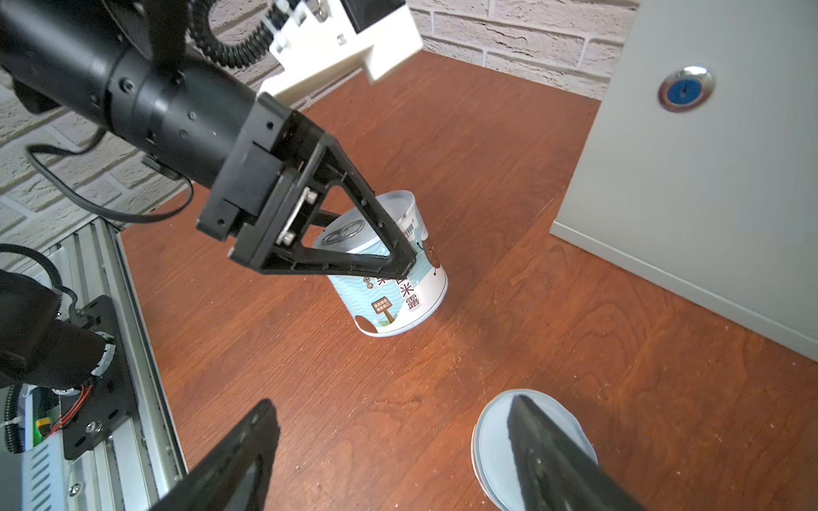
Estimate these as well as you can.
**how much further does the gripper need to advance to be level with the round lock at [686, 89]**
Approximately 142 mm.

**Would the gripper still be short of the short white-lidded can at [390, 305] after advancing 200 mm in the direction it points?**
Nope.

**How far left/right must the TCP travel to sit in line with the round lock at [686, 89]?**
Right 190 mm.

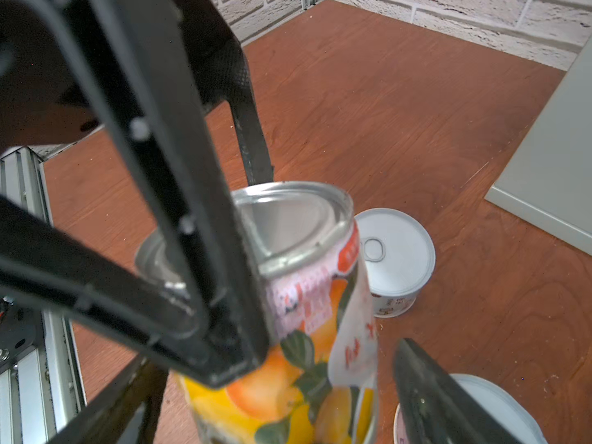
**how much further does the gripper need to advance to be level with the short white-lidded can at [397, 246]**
Approximately 126 mm.

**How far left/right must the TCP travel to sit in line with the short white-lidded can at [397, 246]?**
Right 102 mm.

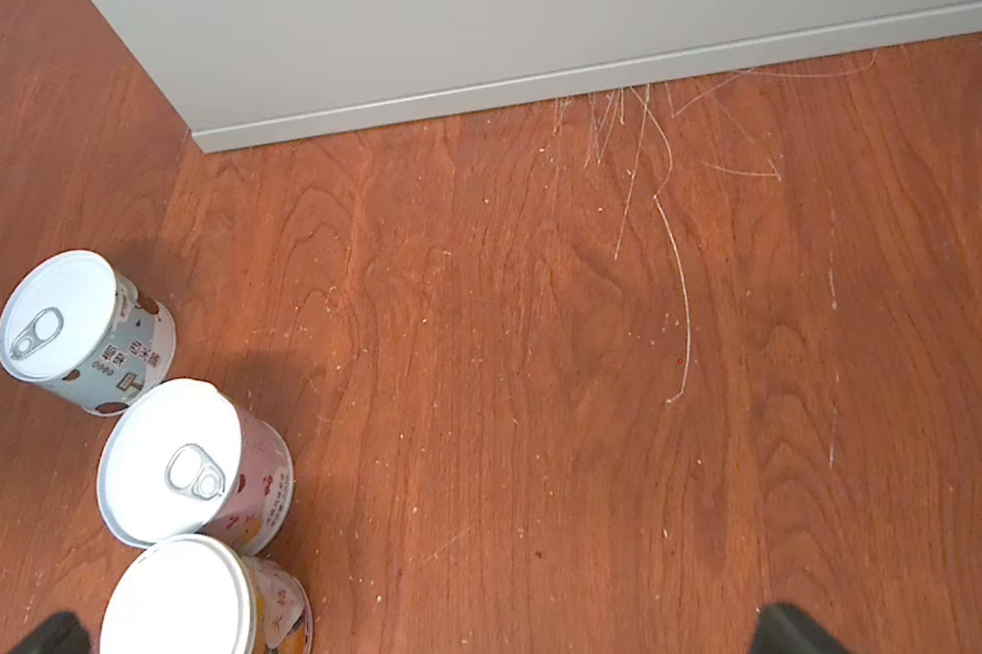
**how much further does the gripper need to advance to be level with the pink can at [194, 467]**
Approximately 182 mm.

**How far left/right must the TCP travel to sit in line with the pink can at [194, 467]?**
Left 102 mm.

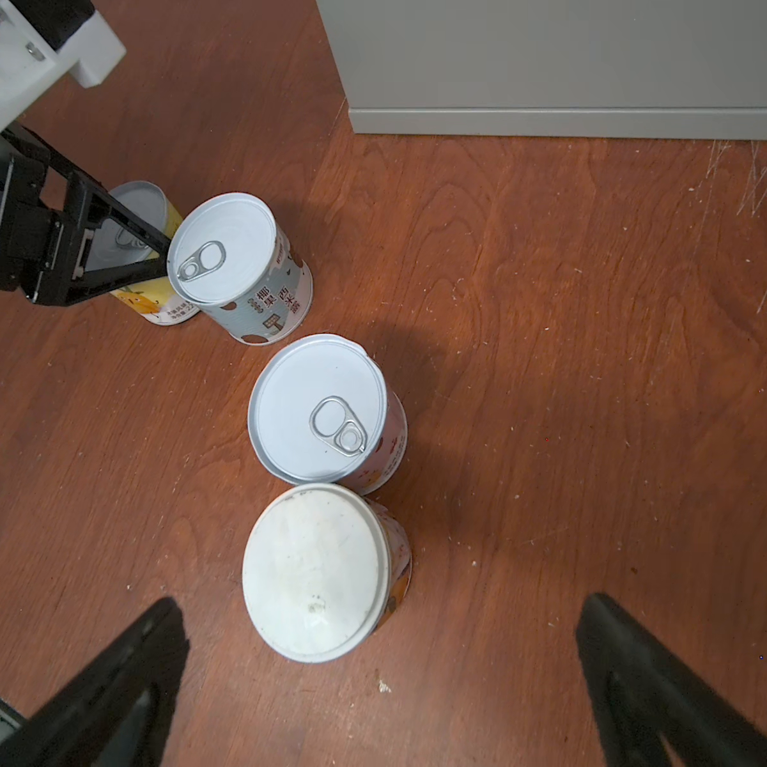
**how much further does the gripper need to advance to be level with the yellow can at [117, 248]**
Approximately 234 mm.

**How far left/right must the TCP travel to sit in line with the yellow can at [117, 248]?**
Left 172 mm.

